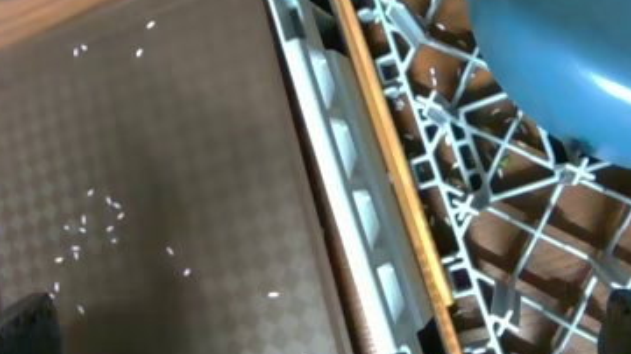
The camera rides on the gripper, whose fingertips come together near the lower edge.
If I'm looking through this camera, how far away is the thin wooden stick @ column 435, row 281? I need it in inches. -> 12.8 inches.
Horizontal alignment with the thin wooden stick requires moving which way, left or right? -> Right.
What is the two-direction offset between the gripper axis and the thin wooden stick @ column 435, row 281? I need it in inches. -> 2.2 inches to the right, 5.5 inches down.
